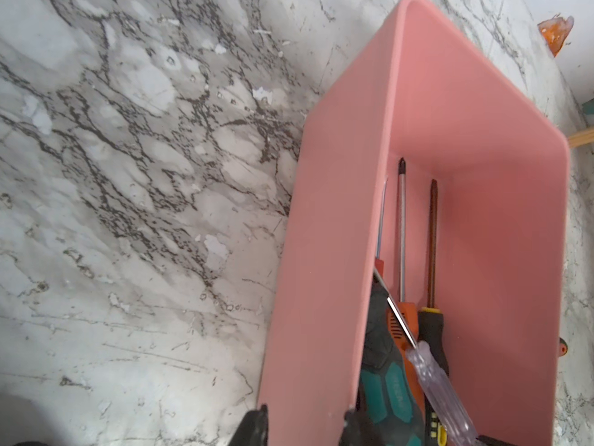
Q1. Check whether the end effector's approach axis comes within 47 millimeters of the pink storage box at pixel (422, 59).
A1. No.

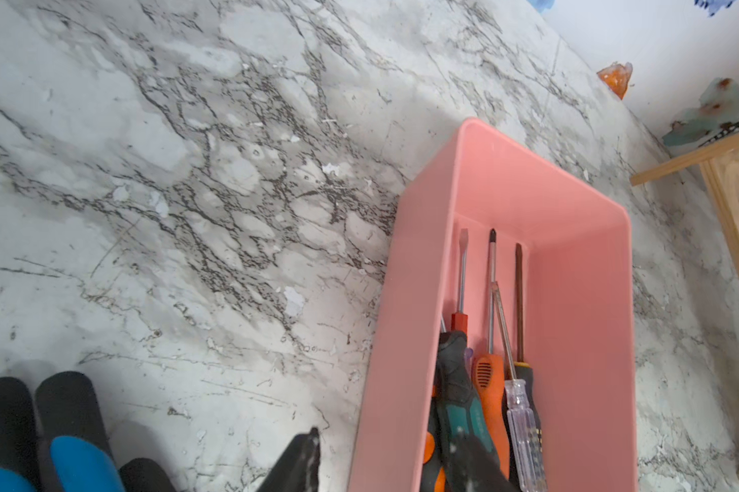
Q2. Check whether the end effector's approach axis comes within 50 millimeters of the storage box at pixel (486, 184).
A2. No.

